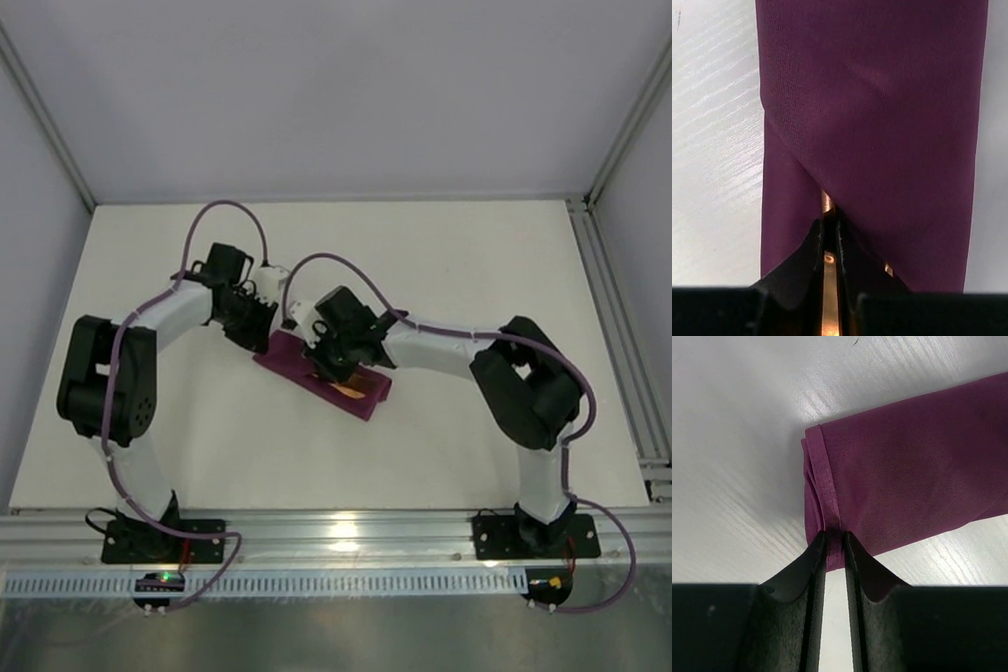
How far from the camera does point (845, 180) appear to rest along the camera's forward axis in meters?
0.136

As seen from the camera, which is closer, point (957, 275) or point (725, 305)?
point (725, 305)

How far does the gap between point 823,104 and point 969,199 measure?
0.230 feet

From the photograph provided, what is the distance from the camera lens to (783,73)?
0.136m

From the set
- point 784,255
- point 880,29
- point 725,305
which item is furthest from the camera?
point 784,255

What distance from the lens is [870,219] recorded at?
13.8 cm

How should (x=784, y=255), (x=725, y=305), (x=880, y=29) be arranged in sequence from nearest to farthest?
(x=725, y=305) < (x=880, y=29) < (x=784, y=255)

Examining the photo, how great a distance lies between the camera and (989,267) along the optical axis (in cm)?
15.7

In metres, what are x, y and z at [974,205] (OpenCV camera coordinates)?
(0.059, 0.016, 0.152)

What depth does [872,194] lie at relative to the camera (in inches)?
5.38

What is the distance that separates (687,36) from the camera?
149 mm

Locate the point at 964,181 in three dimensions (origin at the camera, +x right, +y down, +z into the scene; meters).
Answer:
(0.050, 0.005, 0.140)

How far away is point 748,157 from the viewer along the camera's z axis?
0.157 meters

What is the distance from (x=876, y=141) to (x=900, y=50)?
0.034 meters

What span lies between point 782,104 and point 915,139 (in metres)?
0.053

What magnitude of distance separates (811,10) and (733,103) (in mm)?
51

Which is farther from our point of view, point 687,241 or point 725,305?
point 687,241

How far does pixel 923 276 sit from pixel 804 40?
10.6 cm

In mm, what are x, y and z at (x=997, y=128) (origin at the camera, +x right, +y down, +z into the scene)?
(65, -16, 145)

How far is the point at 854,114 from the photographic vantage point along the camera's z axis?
5.25 inches

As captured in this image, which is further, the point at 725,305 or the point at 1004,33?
the point at 1004,33

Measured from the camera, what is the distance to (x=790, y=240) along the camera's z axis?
0.149 metres

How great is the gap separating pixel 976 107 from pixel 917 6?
4.3cm
